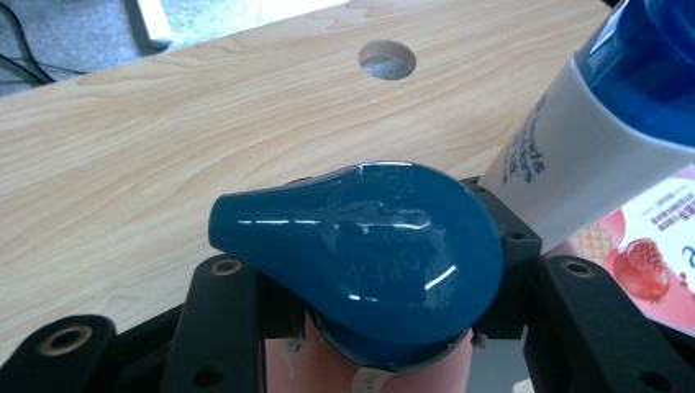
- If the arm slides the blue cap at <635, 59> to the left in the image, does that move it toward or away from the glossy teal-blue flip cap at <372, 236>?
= toward
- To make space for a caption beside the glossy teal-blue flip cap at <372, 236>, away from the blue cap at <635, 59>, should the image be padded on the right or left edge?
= left
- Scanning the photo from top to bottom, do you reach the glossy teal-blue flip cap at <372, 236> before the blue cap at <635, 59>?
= no
